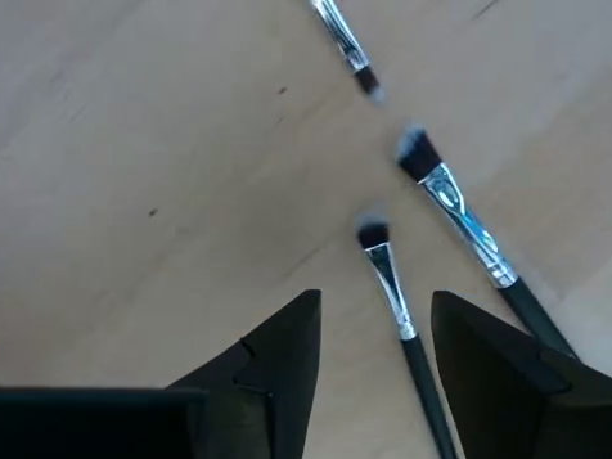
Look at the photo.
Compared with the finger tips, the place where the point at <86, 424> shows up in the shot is lower.
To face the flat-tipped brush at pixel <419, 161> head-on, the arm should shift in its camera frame up.
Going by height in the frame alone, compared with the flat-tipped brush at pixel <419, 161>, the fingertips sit lower.
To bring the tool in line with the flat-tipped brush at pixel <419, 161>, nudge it right.
